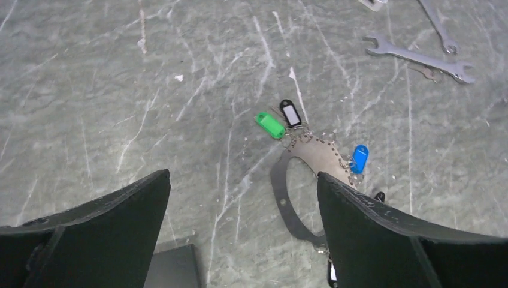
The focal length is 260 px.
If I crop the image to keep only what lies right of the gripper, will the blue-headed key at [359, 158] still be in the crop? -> yes
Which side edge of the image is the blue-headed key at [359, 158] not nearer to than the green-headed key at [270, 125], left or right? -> left
